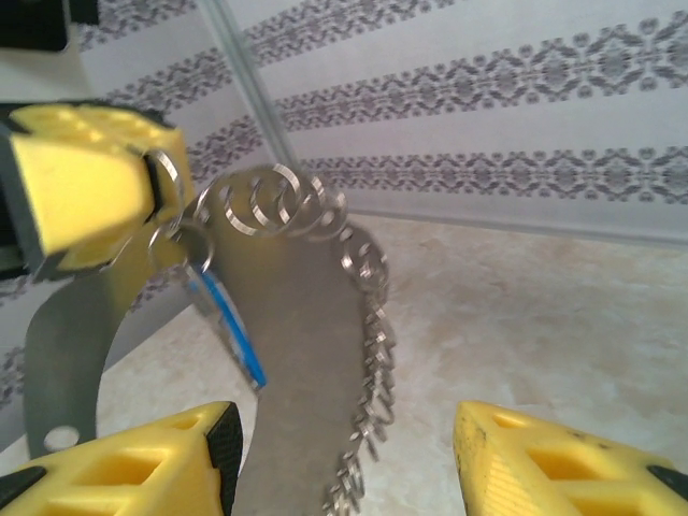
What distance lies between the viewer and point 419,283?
592 mm

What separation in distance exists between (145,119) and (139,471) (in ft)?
0.41

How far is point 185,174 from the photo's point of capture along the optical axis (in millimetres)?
139

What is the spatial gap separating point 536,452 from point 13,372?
0.82 m

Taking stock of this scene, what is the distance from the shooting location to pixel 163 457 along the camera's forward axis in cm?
6.9

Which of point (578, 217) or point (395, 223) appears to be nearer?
point (578, 217)

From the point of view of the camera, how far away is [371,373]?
0.16m

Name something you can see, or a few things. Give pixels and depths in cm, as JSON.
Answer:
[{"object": "flat grey plate", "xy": [289, 355], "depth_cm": 14.2}]

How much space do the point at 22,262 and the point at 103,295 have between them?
0.152ft

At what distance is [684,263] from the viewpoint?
1.476ft

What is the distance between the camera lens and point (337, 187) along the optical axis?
0.89 metres

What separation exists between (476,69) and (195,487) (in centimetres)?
58.7

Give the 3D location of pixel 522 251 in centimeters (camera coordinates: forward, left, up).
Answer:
(56.6, -24.0, 1.5)

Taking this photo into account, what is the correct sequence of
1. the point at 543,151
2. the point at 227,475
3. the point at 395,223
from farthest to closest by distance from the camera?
the point at 395,223
the point at 543,151
the point at 227,475

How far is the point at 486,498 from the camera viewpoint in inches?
2.91

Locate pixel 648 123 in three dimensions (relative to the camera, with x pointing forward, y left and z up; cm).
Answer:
(45.0, -32.8, 15.0)

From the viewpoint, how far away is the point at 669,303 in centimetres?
41.7

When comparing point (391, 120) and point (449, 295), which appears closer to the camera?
point (449, 295)
